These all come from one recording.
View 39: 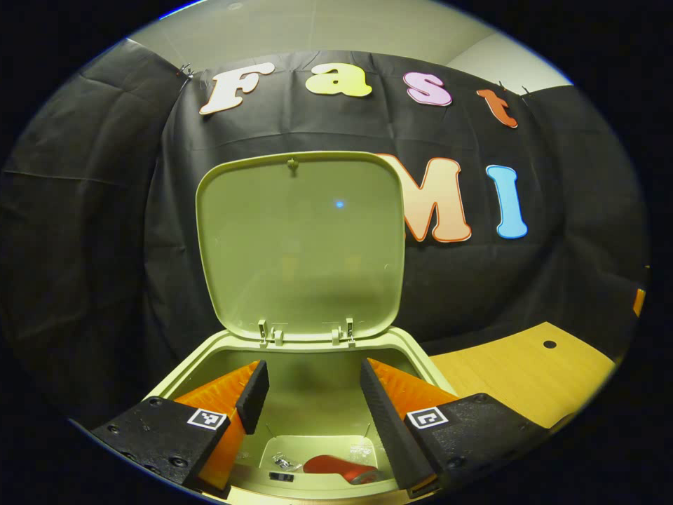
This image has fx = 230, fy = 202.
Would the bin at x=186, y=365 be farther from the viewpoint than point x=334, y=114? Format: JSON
{"estimate": false}
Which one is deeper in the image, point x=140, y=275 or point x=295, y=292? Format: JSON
{"estimate": "point x=140, y=275"}
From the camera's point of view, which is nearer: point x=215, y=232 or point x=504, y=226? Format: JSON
{"estimate": "point x=215, y=232"}
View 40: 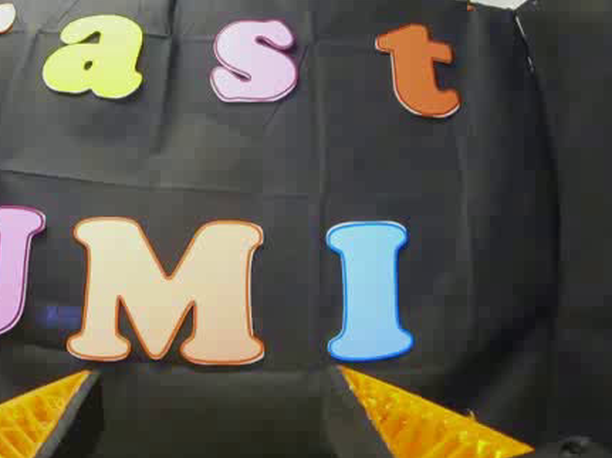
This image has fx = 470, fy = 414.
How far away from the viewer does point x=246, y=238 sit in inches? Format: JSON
{"estimate_in": 35.0}
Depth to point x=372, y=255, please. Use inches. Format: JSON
{"estimate_in": 36.3}
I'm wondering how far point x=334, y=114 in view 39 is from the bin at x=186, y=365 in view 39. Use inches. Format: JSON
{"estimate_in": 28.4}
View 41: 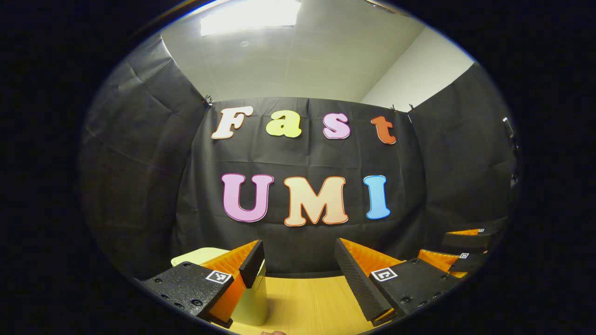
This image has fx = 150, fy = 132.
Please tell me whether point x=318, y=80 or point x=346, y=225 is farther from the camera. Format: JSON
{"estimate": "point x=318, y=80"}
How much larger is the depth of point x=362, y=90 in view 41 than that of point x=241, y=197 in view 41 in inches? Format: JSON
{"estimate_in": 43.8}
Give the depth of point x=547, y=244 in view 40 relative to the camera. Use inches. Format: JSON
{"estimate_in": 39.5}
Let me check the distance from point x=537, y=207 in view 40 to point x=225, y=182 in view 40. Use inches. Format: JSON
{"estimate_in": 28.5}
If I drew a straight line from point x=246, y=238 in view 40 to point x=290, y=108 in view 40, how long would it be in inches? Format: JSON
{"estimate_in": 13.3}
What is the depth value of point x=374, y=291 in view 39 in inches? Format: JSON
{"estimate_in": 8.0}
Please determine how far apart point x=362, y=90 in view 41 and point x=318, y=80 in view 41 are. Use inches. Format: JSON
{"estimate_in": 27.9}
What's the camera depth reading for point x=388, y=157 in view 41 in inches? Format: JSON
{"estimate_in": 30.8}
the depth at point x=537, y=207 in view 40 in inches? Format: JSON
{"estimate_in": 40.1}
